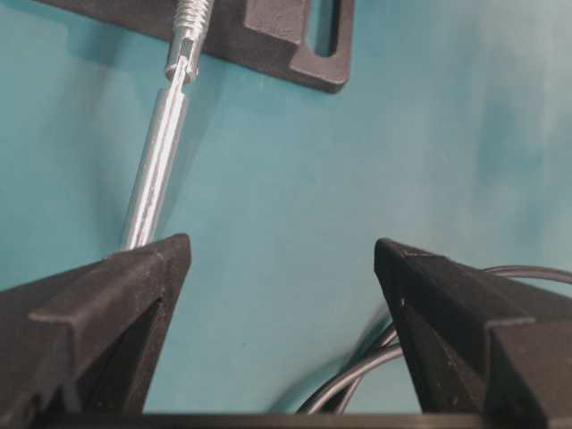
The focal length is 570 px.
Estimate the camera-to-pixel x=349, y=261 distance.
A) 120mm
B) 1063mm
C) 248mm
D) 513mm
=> C
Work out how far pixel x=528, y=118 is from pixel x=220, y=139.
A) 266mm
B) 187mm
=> B
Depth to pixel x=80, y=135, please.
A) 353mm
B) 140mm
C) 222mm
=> C
